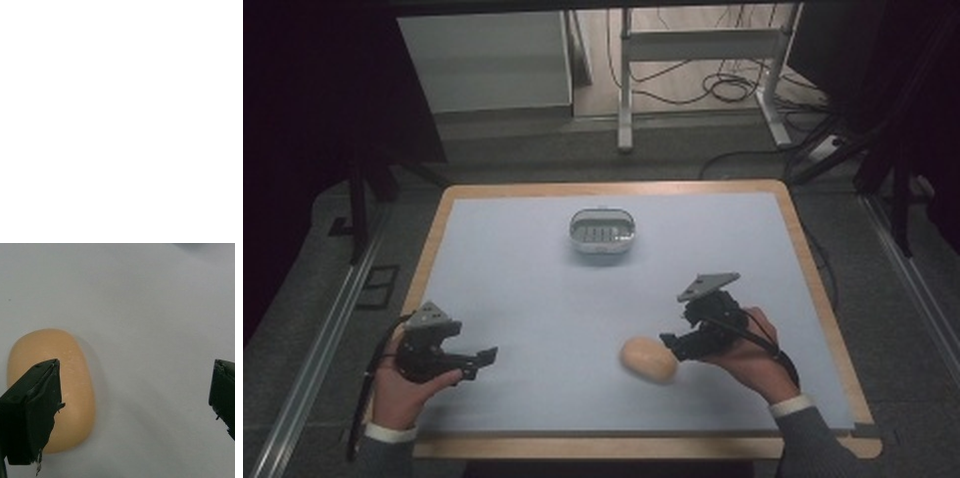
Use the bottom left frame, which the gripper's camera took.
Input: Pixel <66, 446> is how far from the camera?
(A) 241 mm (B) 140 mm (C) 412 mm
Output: (B) 140 mm
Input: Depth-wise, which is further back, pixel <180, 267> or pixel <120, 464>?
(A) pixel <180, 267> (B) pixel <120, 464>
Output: (A) pixel <180, 267>
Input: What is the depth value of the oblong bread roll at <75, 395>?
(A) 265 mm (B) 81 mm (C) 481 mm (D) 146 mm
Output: (D) 146 mm
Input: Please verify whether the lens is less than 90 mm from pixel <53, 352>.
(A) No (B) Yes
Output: (A) No
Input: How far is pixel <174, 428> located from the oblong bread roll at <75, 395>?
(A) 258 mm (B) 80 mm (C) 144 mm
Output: (B) 80 mm
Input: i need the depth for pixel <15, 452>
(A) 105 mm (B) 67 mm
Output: (B) 67 mm
